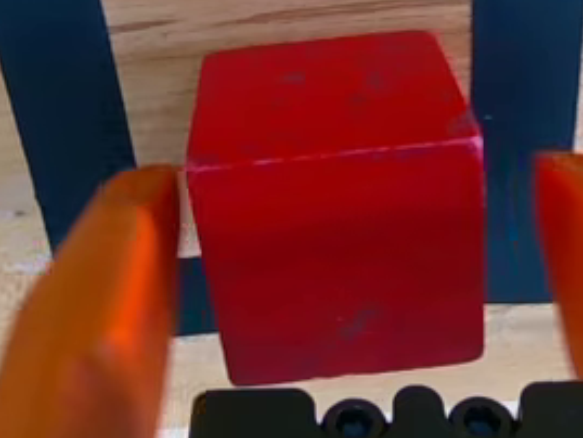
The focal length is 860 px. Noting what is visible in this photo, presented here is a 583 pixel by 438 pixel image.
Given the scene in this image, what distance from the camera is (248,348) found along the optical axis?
125mm

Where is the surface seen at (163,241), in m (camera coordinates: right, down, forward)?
(-0.019, 0.003, 0.125)

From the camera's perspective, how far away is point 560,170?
129 mm

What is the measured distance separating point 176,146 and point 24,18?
3.5 centimetres

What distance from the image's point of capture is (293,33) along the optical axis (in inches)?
5.69

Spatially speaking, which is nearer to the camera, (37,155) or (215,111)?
(215,111)

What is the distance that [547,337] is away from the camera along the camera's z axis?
185 millimetres

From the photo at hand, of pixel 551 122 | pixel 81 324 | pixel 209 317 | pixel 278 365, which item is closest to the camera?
pixel 81 324

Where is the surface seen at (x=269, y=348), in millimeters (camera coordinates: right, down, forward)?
(-3, 18, 125)

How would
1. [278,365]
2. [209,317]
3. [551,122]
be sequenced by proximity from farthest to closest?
[209,317] > [551,122] > [278,365]

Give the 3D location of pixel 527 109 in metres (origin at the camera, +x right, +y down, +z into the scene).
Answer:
(0.043, -0.020, 0.154)

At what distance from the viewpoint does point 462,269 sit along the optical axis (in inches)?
4.60

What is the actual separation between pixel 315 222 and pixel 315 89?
2.3cm

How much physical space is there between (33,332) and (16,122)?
0.06 meters

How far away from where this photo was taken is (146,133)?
0.509 feet

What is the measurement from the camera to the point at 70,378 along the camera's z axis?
9.7 centimetres

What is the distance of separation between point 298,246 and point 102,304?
27 millimetres

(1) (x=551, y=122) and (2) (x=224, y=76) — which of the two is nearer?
(2) (x=224, y=76)

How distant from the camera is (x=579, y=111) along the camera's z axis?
154mm

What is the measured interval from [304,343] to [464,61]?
59mm

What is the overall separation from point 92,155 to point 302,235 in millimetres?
59

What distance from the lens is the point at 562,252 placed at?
12.7 centimetres

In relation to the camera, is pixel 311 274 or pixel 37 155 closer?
pixel 311 274
